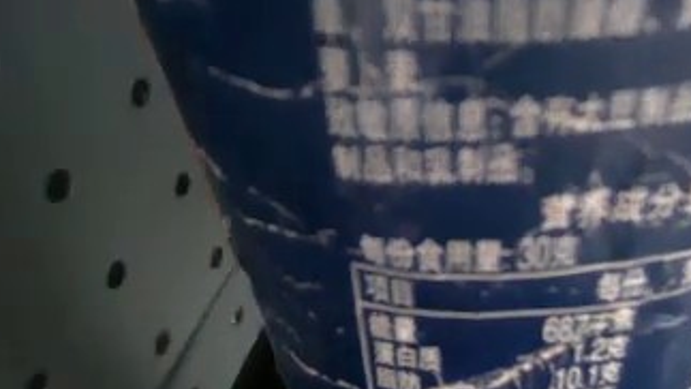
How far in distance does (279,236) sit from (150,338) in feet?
0.402

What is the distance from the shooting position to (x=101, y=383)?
14.8 centimetres

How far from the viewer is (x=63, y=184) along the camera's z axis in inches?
5.08

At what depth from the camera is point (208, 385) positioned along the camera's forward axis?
0.628 feet

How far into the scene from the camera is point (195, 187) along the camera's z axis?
0.168 meters

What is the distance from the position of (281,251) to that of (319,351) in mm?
10

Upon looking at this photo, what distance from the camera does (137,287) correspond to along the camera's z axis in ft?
0.506

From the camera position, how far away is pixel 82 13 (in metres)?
0.126

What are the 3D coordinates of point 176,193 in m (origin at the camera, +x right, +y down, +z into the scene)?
(-0.037, 0.000, 0.161)

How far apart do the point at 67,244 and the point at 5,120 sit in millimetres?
27

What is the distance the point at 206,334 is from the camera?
18.5 centimetres

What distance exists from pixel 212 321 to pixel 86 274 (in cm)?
5.4

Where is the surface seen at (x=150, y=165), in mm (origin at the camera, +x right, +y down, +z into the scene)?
(-40, -6, 151)

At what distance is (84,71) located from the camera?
0.421 ft

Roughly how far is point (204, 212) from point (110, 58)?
50mm

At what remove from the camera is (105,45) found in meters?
0.132

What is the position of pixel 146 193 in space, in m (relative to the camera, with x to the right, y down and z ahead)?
(-0.041, 0.000, 0.151)
